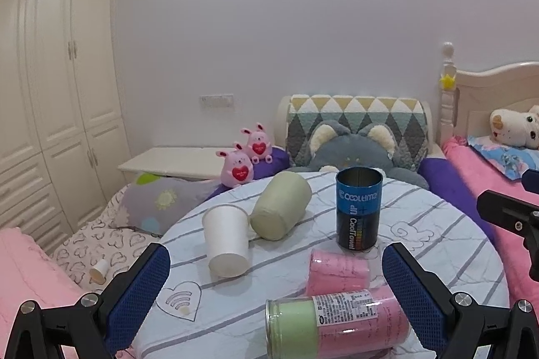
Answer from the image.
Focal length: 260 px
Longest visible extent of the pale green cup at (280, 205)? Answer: The estimate for the length of the pale green cup at (280, 205) is 4.8 inches.
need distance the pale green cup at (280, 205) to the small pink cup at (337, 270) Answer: The vector from the pale green cup at (280, 205) to the small pink cup at (337, 270) has a length of 6.0 inches.
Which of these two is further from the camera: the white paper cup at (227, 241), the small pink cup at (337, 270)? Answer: Comparing how far the white paper cup at (227, 241) and the small pink cup at (337, 270) are from the camera, the farther is the white paper cup.
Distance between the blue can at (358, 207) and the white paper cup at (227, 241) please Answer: The estimated distance from the white paper cup at (227, 241) to the blue can is 6.9 inches.
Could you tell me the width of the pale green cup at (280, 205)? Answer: The estimated width of the pale green cup at (280, 205) is 3.0 inches.
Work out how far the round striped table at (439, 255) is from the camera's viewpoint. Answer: The round striped table has a depth from the camera of 12.1 inches.
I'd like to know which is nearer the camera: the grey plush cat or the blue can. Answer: Comparing how far the grey plush cat and the blue can are from the camera, the nearer is the blue can.
